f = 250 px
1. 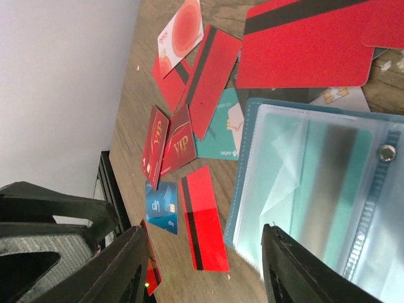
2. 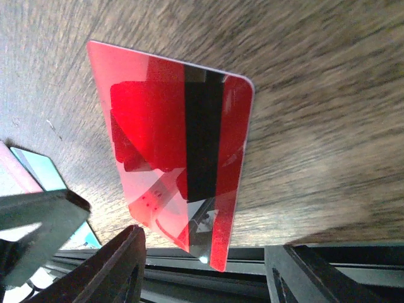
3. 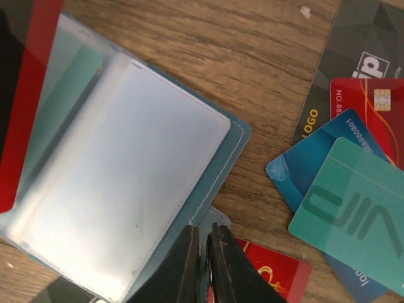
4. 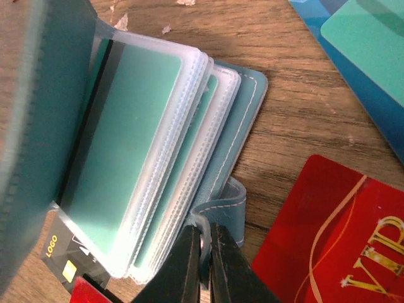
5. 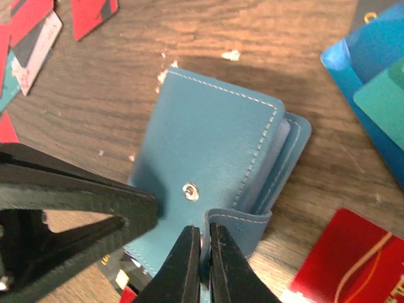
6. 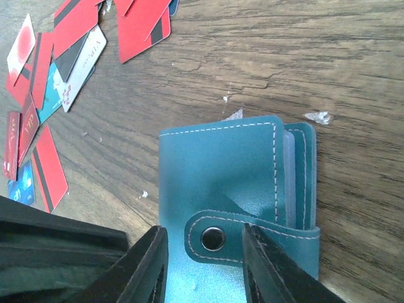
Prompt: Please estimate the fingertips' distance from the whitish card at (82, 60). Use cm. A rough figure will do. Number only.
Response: 21

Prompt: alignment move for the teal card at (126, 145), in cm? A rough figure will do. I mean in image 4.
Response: left 3; up 4

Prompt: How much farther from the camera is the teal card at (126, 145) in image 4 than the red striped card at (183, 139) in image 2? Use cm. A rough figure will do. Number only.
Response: 2

